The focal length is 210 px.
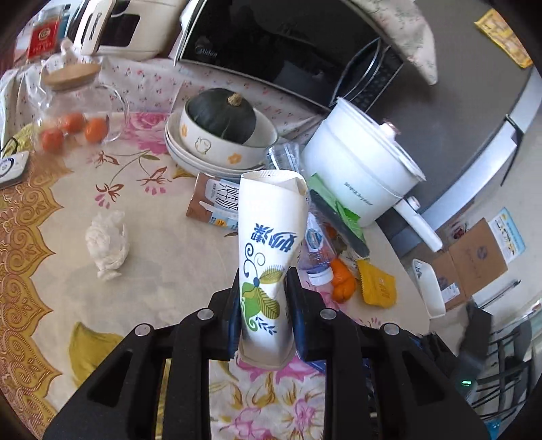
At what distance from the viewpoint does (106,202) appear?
0.197 meters

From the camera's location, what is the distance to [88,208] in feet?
0.586

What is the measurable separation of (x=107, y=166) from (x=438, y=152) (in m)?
0.747

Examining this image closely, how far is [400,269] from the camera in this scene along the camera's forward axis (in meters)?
0.412

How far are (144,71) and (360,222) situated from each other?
515 millimetres

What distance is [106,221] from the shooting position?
165mm

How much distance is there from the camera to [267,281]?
0.089 m

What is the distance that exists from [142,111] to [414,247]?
77.0cm

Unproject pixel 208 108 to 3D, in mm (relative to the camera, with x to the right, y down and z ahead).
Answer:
(-75, -149, 231)

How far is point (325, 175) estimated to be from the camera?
0.351 m

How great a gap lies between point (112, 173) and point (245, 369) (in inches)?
11.31

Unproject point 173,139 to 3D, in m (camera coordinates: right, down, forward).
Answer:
(-0.126, -0.115, 0.246)

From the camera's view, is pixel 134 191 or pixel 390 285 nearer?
pixel 134 191

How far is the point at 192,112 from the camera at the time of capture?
0.769ft

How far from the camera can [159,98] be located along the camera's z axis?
0.314 meters

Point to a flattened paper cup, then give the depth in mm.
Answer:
(269, 250), 89 mm

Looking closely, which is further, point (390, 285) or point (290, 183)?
point (390, 285)

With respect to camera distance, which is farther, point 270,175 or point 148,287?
point 148,287
